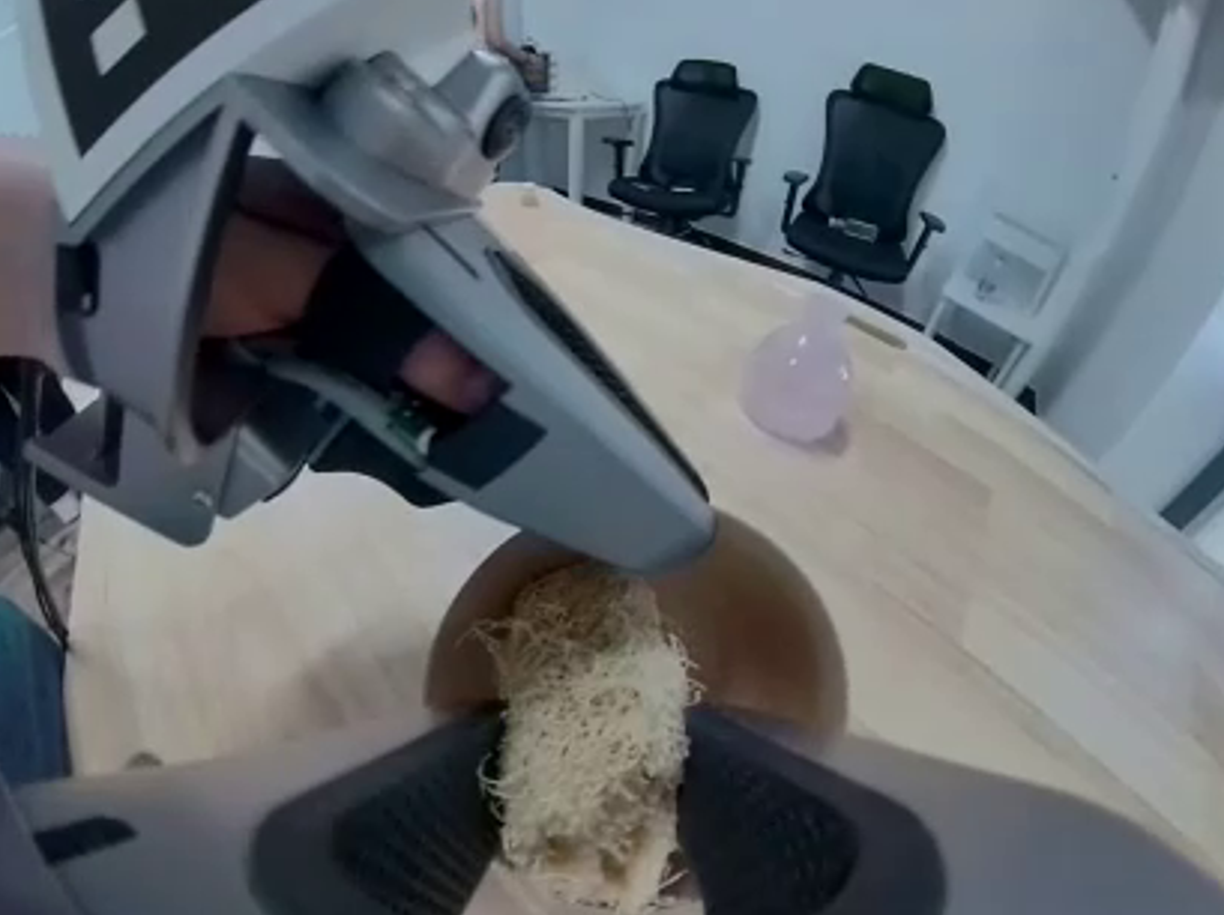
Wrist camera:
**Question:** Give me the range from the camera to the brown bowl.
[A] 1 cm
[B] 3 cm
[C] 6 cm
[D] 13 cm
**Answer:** D

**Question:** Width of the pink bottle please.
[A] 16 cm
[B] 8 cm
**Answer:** B

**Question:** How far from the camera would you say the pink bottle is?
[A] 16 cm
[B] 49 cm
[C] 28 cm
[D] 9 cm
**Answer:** C

